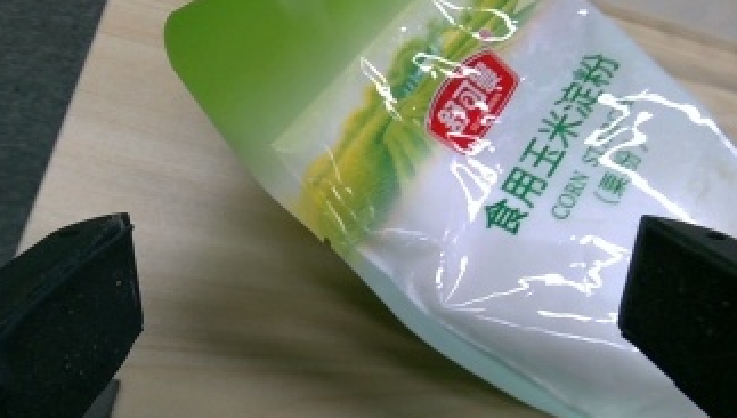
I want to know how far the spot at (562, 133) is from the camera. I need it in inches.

5.8

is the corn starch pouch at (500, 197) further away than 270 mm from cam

nope

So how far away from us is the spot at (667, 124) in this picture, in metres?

0.150

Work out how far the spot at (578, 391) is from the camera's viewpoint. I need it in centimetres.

13.2

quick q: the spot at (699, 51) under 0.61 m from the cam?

yep

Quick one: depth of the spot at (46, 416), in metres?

0.061

